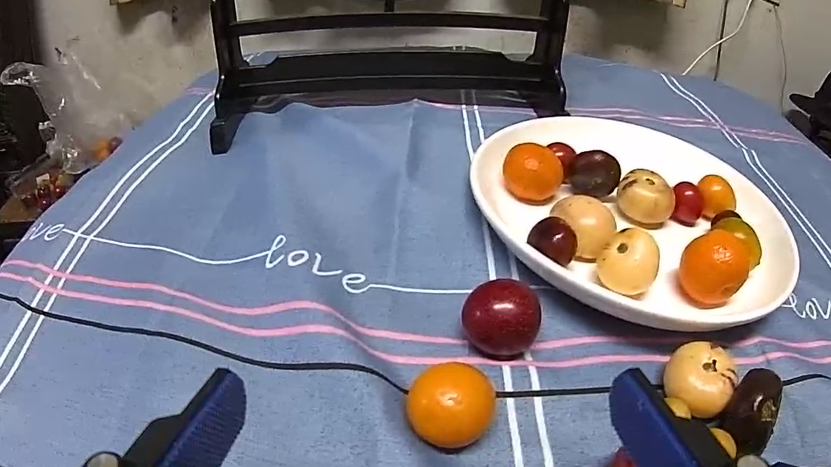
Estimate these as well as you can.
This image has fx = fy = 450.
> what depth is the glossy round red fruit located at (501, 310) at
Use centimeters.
Close to 21.1 cm.
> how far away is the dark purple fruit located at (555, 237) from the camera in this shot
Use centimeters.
24.9 cm, roughly.
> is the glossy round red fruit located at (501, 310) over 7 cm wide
nope
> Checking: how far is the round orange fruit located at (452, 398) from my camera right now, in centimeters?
The camera is 17.4 cm from the round orange fruit located at (452, 398).
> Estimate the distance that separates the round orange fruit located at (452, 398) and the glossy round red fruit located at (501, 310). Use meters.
0.054 m
